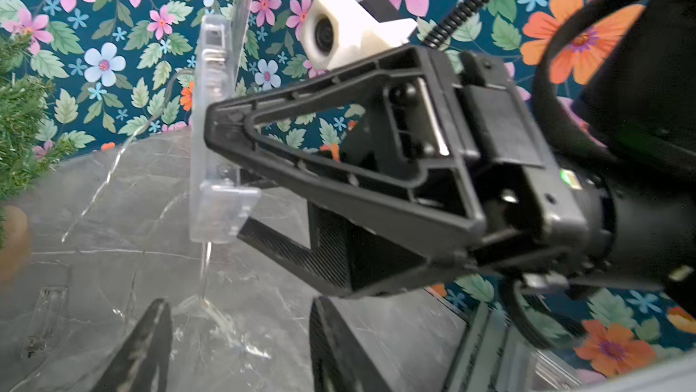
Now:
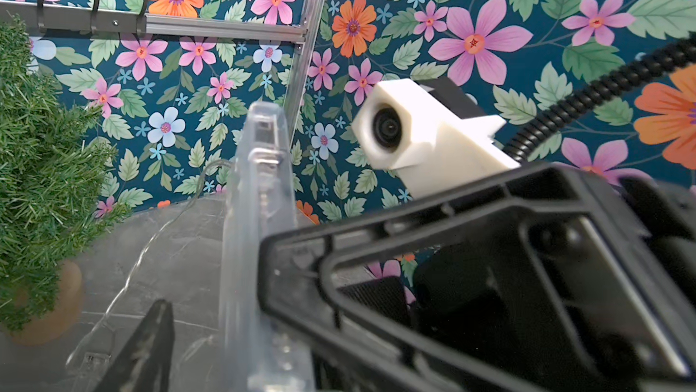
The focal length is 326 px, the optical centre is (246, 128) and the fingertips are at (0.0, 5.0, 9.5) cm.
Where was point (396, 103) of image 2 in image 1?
[329, 13]
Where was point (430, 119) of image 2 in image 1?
[356, 26]
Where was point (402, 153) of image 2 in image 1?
[334, 54]
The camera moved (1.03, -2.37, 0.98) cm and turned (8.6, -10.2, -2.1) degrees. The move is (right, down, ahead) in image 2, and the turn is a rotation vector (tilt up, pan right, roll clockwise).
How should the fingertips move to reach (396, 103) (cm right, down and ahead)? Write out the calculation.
In image 1: (329, 13)
Lens distortion: small, but non-square pixels can throw off triangulation
Depth: about 15.2 cm
Right of the camera = (x - centre x) * depth / focal length = (396 - 246) * 15.2 / 326 = 7.0 cm
Down from the camera = (y - centre y) * depth / focal length = (103 - 128) * 15.2 / 326 = -1.2 cm
From the fingertips = (right, down, depth) - fingertips = (7.0, -1.2, 15.2) - (0.0, 5.0, 9.5) = (7.0, -6.2, 5.7) cm
Between the fingers? no
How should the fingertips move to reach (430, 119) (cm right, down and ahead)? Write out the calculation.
In image 1: (356, 26)
Lens distortion: small, but non-square pixels can throw off triangulation
Depth: about 14.7 cm
Right of the camera = (x - centre x) * depth / focal length = (430 - 246) * 14.7 / 326 = 8.3 cm
Down from the camera = (y - centre y) * depth / focal length = (119 - 128) * 14.7 / 326 = -0.4 cm
From the fingertips = (right, down, depth) - fingertips = (8.3, -0.4, 14.7) - (0.0, 5.0, 9.5) = (8.3, -5.4, 5.2) cm
Between the fingers? no
